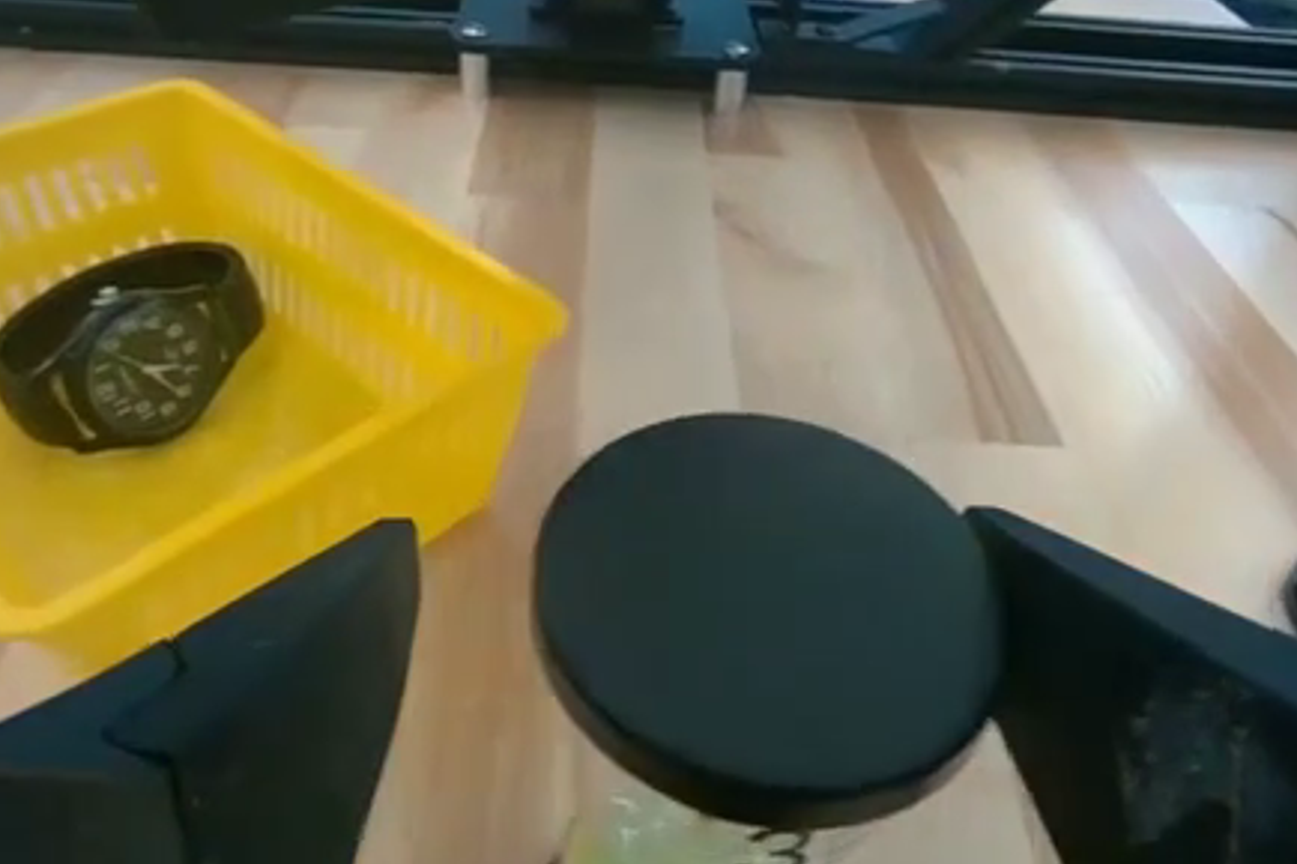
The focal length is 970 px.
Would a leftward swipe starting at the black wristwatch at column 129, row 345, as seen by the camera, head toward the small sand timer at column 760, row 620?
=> No
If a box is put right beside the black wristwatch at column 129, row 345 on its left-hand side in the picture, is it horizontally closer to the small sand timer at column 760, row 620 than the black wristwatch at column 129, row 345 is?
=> No
